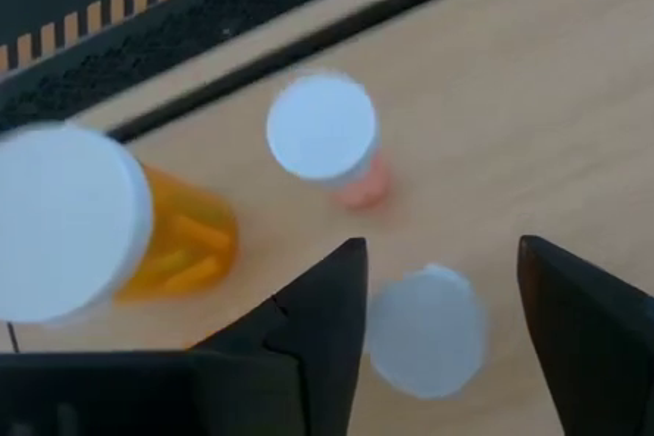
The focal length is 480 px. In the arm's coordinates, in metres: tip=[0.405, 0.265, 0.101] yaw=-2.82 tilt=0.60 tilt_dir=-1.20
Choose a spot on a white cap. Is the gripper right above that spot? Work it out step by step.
White cap: at (46, 220)
Where the gripper would land: (434, 272)
Offset right in the picture ≈ -0.084 m
Offset up in the picture ≈ 0.007 m
Picture right, in the arm's axes = (cos(yaw), sin(yaw)) = (cos(-2.82), sin(-2.82)) = (-0.949, -0.316)
Picture up, in the arm's axes = (-sin(yaw), cos(yaw)) = (0.316, -0.949)
Move = offset right × picture right + offset up × picture up = -0.084 × (-0.949, -0.316) + 0.007 × (0.316, -0.949) = (0.082, 0.020) m
New position = tip + move = (0.405, 0.265) + (0.082, 0.020) = (0.487, 0.285) m
Distance to move = √(0.082² + 0.020²) = 0.084 m
Lined up (within 0.02 m)? 0.084 ≥ 0.02, so no
